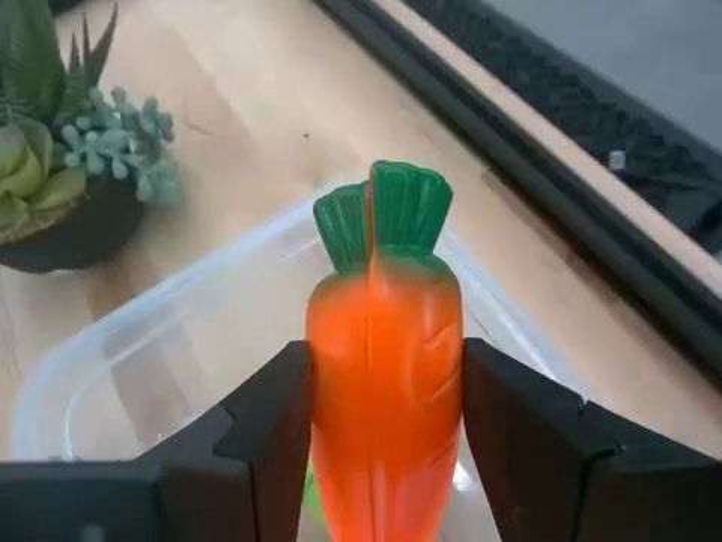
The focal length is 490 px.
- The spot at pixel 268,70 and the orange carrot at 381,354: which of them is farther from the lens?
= spot at pixel 268,70
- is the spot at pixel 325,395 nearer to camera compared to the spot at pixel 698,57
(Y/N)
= Y
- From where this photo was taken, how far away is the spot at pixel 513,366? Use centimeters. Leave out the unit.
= 9.0
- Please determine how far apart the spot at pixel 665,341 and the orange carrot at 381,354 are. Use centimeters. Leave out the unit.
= 17.8
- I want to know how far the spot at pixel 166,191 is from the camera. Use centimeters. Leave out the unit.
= 26.3
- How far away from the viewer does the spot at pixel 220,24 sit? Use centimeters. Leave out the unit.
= 36.4
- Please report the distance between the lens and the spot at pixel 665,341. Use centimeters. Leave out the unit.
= 21.7
